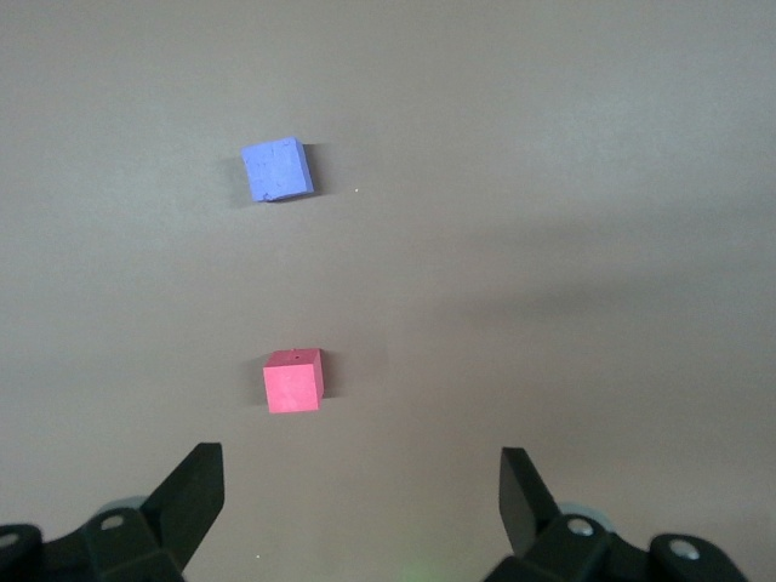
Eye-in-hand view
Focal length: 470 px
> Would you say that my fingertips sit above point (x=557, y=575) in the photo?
yes
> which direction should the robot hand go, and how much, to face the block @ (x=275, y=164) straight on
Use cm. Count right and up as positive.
(-11.7, 17.5)
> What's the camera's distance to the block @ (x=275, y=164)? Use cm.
51.1
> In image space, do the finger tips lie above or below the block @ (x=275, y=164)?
below
